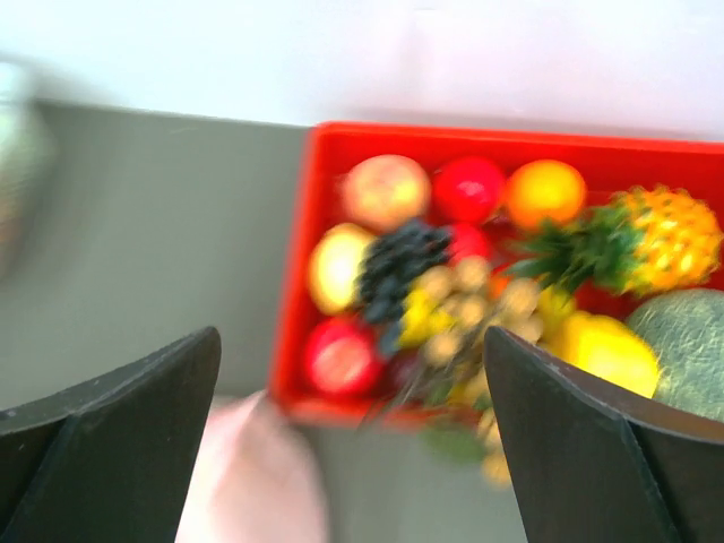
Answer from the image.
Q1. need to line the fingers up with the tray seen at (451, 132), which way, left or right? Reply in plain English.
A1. In this image, the tray seen at (451, 132) sits on the gripper's right.

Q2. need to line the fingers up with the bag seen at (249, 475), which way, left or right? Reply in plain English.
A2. In this image, the bag seen at (249, 475) sits on the gripper's left.

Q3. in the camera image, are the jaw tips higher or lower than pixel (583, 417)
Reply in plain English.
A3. The jaw tips are higher in the camera image.

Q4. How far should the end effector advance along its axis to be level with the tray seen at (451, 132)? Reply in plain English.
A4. Looking down the gripper's axis, the fingertips are behind the tray seen at (451, 132) by 32.0 cm.

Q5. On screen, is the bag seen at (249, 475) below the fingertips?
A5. Yes.

